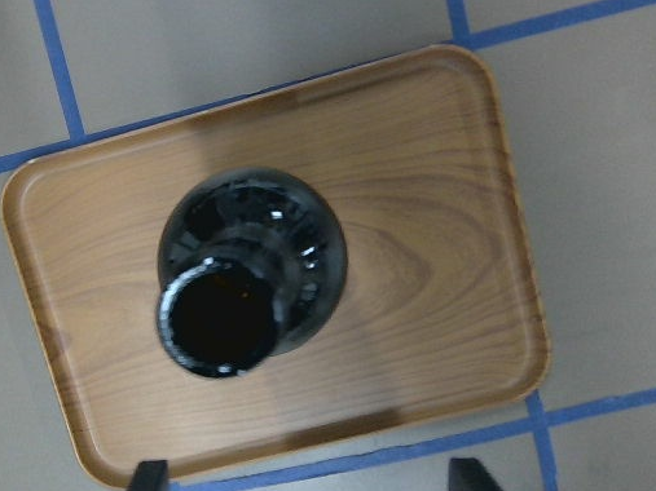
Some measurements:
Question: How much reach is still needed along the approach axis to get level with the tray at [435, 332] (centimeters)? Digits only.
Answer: 21.9

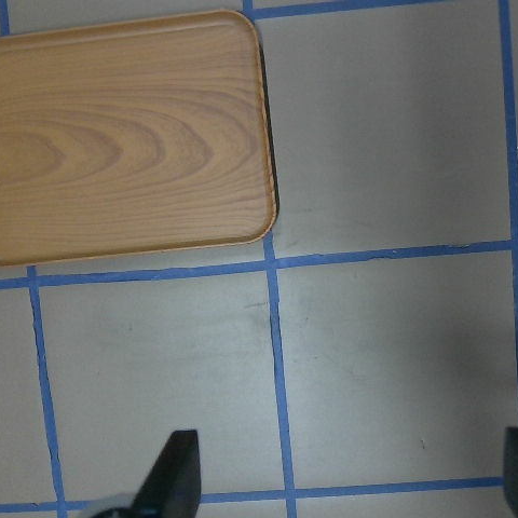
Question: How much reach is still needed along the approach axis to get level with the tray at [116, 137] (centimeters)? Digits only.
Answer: 34.7

